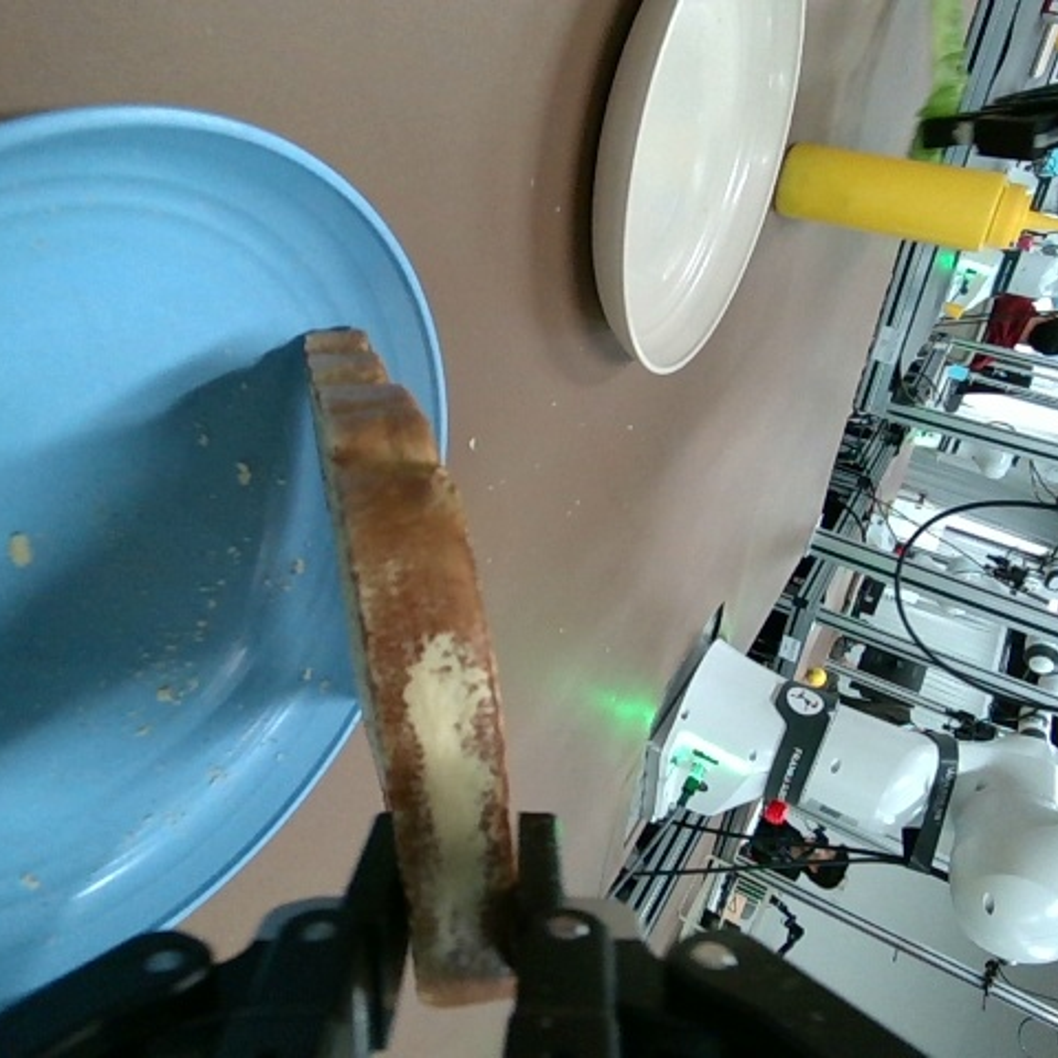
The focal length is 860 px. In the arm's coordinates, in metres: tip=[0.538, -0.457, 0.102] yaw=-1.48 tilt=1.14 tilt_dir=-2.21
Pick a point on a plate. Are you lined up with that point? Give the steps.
Plate: pixel (80, 671)
Going straight down, the gripper lands at: (116, 658)
Gap right in the picture: about -0.009 m
Gap up in the picture: about 0.004 m
Picture right, in the arm's axes = (cos(yaw), sin(yaw)) = (cos(-1.48), sin(-1.48)) = (0.091, -0.996)
Picture up, in the arm's axes = (-sin(yaw), cos(yaw)) = (0.996, 0.091)
Move = gap right * picture right + gap up * picture up = -0.009 * (0.091, -0.996) + 0.004 * (0.996, 0.091) = (0.003, 0.009) m
New position = tip + move = (0.538, -0.457) + (0.003, 0.009) = (0.541, -0.448) m
Distance to move = sqrt(0.003^2 + 0.009^2) = 0.009 m
Lined up (within 0.02 m)? 0.009 < 0.02, so yes
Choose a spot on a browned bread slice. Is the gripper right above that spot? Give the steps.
Browned bread slice: pixel (424, 655)
Going straight down, the gripper lands at: (116, 658)
Gap right in the picture: about -0.003 m
Gap up in the picture: about 0.064 m
Picture right, in the arm's axes = (cos(yaw), sin(yaw)) = (cos(-1.48), sin(-1.48)) = (0.091, -0.996)
Picture up, in the arm's axes = (-sin(yaw), cos(yaw)) = (0.996, 0.091)
Move = gap right * picture right + gap up * picture up = -0.003 * (0.091, -0.996) + 0.064 * (0.996, 0.091) = (0.063, 0.009) m
New position = tip + move = (0.538, -0.457) + (0.063, 0.009) = (0.601, -0.448) m
Distance to move = sqrt(0.063^2 + 0.009^2) = 0.064 m
Lined up (within 0.02 m)? 0.064 >= 0.02, so no
